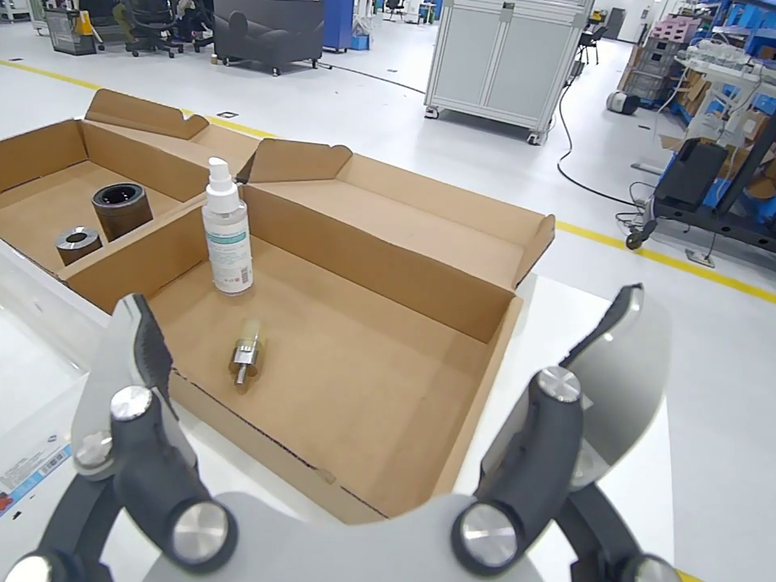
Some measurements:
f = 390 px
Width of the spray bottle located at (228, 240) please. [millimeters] 41 mm
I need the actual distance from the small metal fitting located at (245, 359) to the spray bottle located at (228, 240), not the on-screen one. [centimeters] 11.8 cm
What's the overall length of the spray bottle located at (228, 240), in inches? 5.5 in
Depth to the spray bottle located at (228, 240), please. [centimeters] 37.3 cm
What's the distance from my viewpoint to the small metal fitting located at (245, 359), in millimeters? 326 mm
